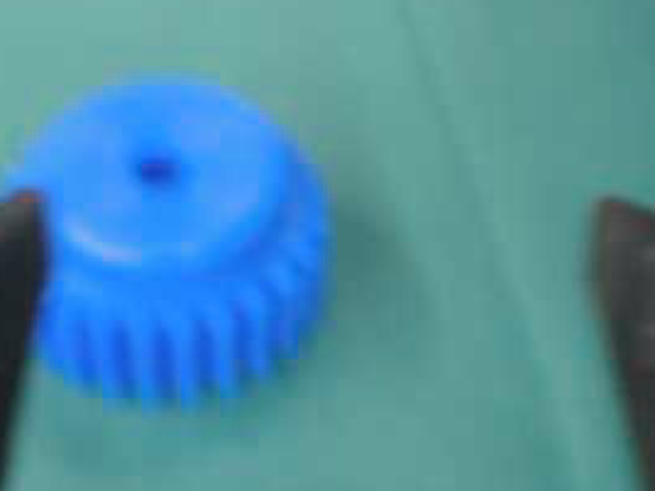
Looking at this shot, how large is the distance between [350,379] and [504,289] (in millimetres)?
49

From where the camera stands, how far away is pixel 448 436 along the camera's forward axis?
37.4 centimetres

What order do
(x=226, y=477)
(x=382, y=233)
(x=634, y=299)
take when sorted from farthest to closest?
1. (x=382, y=233)
2. (x=226, y=477)
3. (x=634, y=299)

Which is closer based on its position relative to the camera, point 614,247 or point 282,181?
point 614,247

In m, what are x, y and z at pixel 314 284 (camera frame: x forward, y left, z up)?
(0.383, 0.003, -0.009)

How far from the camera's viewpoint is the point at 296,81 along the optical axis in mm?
454

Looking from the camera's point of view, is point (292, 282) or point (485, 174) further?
point (485, 174)

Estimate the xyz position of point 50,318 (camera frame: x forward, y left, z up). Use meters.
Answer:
(0.369, 0.064, -0.017)

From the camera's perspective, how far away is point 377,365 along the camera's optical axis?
388 millimetres

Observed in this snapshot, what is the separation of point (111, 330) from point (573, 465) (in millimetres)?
111

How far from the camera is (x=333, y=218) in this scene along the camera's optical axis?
0.419m

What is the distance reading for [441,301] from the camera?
40.1cm

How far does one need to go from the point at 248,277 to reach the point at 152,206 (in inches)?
1.07

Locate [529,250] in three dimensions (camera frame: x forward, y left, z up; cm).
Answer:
(41.2, -5.2, -0.1)

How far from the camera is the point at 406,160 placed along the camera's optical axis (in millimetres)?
434

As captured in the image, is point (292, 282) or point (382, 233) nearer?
point (292, 282)

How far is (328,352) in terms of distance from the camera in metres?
0.390

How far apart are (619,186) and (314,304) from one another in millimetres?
96

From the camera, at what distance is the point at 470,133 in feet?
1.448

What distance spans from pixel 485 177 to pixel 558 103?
37 millimetres

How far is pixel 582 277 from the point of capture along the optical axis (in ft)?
1.334

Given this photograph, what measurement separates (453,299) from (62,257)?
0.101m

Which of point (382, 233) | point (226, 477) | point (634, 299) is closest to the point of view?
point (634, 299)
